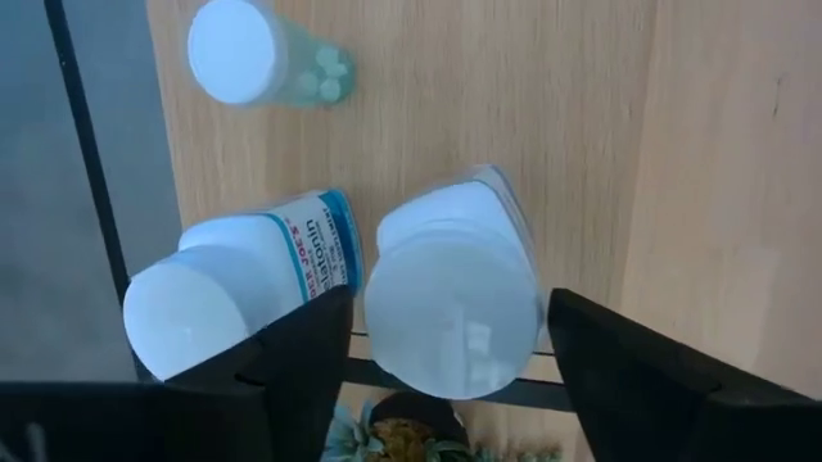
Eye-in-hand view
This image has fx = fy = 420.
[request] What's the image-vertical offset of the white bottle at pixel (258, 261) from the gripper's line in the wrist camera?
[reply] Up: 0.3 inches.
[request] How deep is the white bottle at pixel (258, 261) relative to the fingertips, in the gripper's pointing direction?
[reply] 0.4 inches.
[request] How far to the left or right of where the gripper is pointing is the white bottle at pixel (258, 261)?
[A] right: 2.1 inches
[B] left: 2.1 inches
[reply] B
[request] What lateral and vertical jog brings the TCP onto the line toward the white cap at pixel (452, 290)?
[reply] Left: 0.1 inches and up: 0.5 inches.
